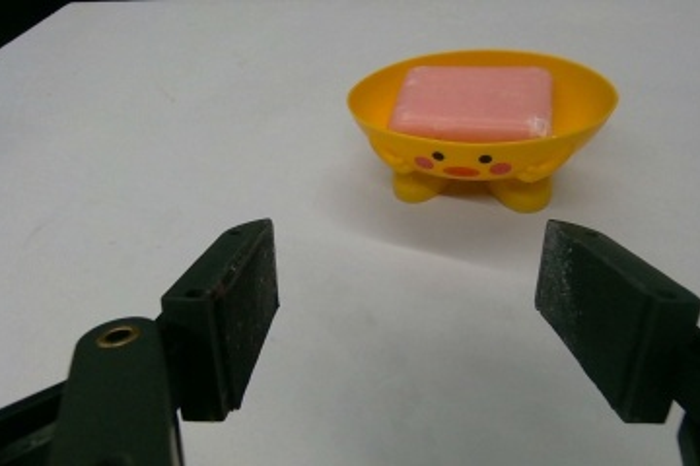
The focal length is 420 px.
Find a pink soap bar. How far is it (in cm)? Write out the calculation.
Pixel: (465, 103)
Endpoints: (397, 103), (551, 103)
Size in the image = 551 - 397 = 154 px
Real size: about 7.1 cm
Distance from the camera = focal length * real size / size in the image = 420 * 7.1 / 154 = 19.4 cm
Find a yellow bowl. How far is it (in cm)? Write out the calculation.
Pixel: (584, 101)
Endpoints: (354, 116), (591, 137)
Size in the image = sqrt((591 - 354)^2 + (137 - 116)^2) = 238 px
Real size: about 11.3 cm
Distance from the camera = focal length * real size / size in the image = 420 * 11.3 / 238 = 19.9 cm
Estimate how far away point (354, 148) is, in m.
0.281
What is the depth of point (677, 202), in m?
0.213
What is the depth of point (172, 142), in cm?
32.5
